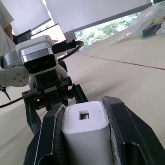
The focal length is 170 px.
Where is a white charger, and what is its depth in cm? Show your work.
Location: (87, 143)
Edge pixels: (68, 147), (110, 140)
Apparent size = √((110 − 68)² + (147 − 140)²) = 43 px
True size ≈ 1.9 cm
Depth = focal length × true size ÷ apparent size = 170 × 1.9 ÷ 43 = 7.5 cm
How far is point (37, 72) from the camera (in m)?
0.23
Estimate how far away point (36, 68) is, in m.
0.22
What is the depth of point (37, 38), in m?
0.20
